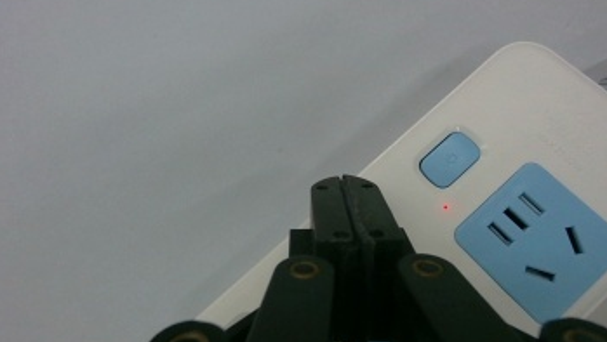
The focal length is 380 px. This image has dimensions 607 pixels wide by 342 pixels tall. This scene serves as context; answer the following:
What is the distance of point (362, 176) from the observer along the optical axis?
11.4 cm

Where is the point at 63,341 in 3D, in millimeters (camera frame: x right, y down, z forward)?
(-92, 65, 143)

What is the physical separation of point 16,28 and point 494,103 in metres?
0.221

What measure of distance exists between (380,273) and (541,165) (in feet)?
0.231

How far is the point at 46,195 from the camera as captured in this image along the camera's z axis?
0.531ft

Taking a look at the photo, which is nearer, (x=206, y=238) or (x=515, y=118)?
(x=515, y=118)

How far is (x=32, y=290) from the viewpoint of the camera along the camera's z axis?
15.0 centimetres

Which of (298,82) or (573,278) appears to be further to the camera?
(298,82)

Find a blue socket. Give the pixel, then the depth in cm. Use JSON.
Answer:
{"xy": [540, 238], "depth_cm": 10.5}

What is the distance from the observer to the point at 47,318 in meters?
0.146

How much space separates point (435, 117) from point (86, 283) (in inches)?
5.70

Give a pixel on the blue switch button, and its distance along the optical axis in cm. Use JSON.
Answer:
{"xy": [449, 157], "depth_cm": 11.5}

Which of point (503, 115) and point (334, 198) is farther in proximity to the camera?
point (503, 115)

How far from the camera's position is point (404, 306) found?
0.067m

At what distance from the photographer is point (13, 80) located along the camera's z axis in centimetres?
18.2

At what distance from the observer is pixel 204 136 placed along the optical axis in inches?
6.34

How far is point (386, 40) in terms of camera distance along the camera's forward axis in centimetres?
16.4

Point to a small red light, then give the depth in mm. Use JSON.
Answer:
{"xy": [446, 207], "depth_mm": 111}

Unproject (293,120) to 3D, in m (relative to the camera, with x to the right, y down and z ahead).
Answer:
(-0.004, -0.021, 0.158)

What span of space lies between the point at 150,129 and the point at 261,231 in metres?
0.068
